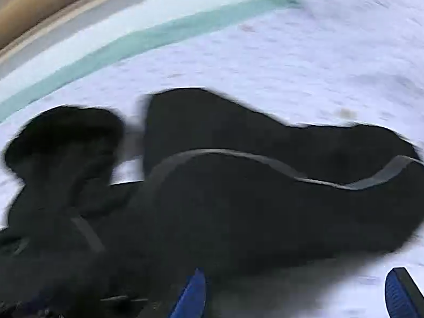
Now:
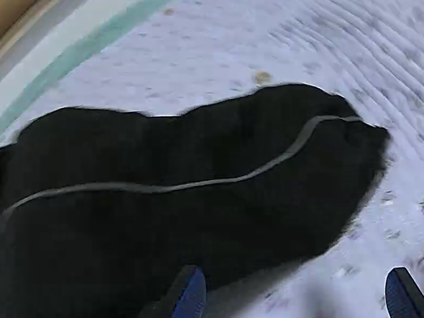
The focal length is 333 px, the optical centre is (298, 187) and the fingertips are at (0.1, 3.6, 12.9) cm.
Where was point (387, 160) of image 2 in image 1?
out of view
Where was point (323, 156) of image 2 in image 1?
[399, 184]
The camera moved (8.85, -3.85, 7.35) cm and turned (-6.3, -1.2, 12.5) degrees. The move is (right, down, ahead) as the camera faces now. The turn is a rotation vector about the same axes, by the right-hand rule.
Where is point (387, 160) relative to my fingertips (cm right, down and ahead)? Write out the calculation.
Match in image 1: out of view, so can't triangulate
Estimated depth ~ 24.8 cm
Right of the camera ~ 6.9 cm
Down from the camera ~ -2.0 cm
From the fingertips = (right, down, depth) - fingertips = (6.9, -2.0, 24.8) - (0.1, 3.6, 12.9) = (6.8, -5.6, 11.9) cm
Would closing now pinch that exact spot? no
